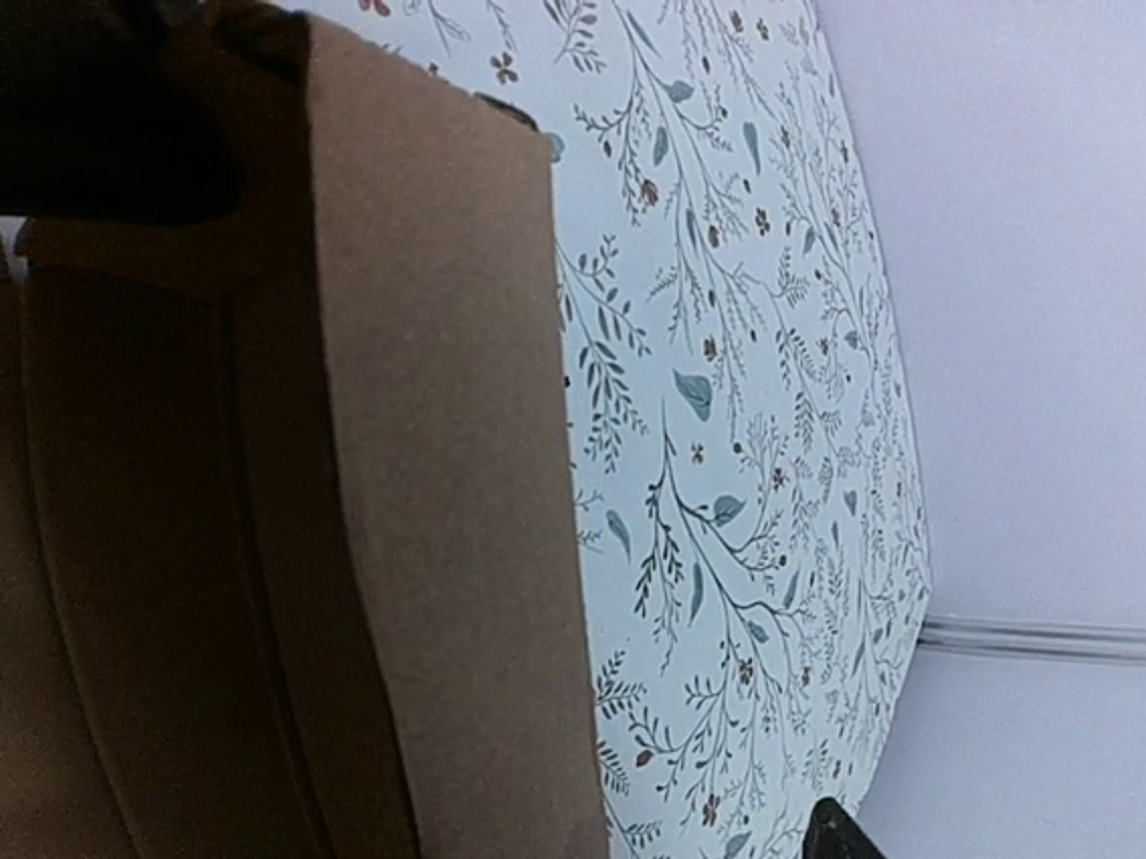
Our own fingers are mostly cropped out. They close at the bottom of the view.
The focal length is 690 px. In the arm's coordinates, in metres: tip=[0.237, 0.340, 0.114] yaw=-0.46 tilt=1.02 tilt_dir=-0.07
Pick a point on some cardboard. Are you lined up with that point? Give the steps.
Cardboard: pixel (294, 615)
Where the gripper would land if lowered vertically: (310, 683)
Offset right in the image ≈ -0.003 m
Offset up in the image ≈ 0.019 m
Image right, in the arm's axes = (cos(yaw), sin(yaw)) = (cos(-0.46), sin(-0.46)) = (0.896, -0.444)
Image up, in the arm's axes = (-sin(yaw), cos(yaw)) = (0.444, 0.896)
Move = offset right * image right + offset up * image up = -0.003 * (0.896, -0.444) + 0.019 * (0.444, 0.896) = (0.006, 0.018) m
Goal = tip + move = (0.237, 0.340) + (0.006, 0.018) = (0.243, 0.358) m
Distance to move = sqrt(0.006^2 + 0.018^2) = 0.019 m
Lined up (within 0.02 m)? 0.019 < 0.02, so yes
